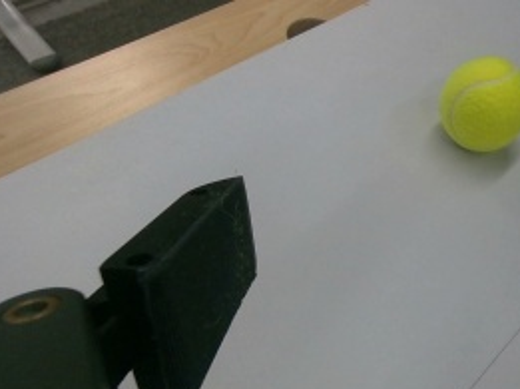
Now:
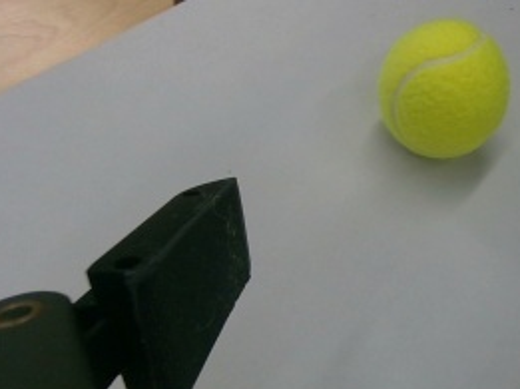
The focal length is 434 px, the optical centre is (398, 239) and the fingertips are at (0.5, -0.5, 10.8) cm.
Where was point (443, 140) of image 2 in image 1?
[484, 137]
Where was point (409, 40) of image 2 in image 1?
[465, 68]
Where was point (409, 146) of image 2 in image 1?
[458, 141]
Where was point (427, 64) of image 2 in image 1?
[476, 85]
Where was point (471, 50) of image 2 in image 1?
[506, 77]
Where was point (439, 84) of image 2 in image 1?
[484, 97]
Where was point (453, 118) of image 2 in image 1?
[491, 122]
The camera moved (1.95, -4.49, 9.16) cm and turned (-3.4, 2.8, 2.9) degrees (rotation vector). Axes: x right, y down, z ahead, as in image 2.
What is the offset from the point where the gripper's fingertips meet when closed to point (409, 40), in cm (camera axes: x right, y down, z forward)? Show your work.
In image 1: (465, 68)
Lens distortion: small
Corrected for the turn = (465, 68) rotated by (3.4, -2.8, -2.9) degrees = (435, 36)
Disparity in x = 435 − 409 = 26 px
Pixels from centre = 435 − 398 = 37 px
Depth = (focal length × move right − pixels from centre × move ahead) ÷ disparity = (434 × 1.95 − 37 × 9.16) ÷ 26 = (846.3 − 338.92) ÷ 26 = 507.38 ÷ 26 = 19.5 cm
Right of the camera = (x − centre x) × depth ÷ focal length = (409 − 398) × 19.5 ÷ 434 = 0.5 cm
Down from the camera = (y − centre y) × depth ÷ focal length = (40 − 239) × 19.5 ÷ 434 = -8.9 cm
Offset = (right, down, depth) − fingertips = (0.5, -8.9, 19.5) − (0.5, -0.5, 10.8) = (0.0, -8.4, 8.7) cm
Between the fingers? no
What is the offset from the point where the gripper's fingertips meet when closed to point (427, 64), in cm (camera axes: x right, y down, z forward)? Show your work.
In image 1: (476, 85)
Lens distortion: small
Corrected for the turn = (476, 85) rotated by (3.4, -2.8, -2.9) degrees = (447, 53)
Disparity in x = 447 − 427 = 20 px
Pixels from centre = 447 − 398 = 49 px
Depth = (focal length × move right − pixels from centre × move ahead) ÷ disparity = (434 × 1.95 − 49 × 9.16) ÷ 20 = (846.3 − 448.84) ÷ 20 = 397.46 ÷ 20 = 19.9 cm
Right of the camera = (x − centre x) × depth ÷ focal length = (427 − 398) × 19.9 ÷ 434 = 1.3 cm
Down from the camera = (y − centre y) × depth ÷ focal length = (64 − 239) × 19.9 ÷ 434 = -8.0 cm
Offset = (right, down, depth) − fingertips = (1.3, -8.0, 19.9) − (0.5, -0.5, 10.8) = (0.8, -7.5, 9.1) cm
Between the fingers? no
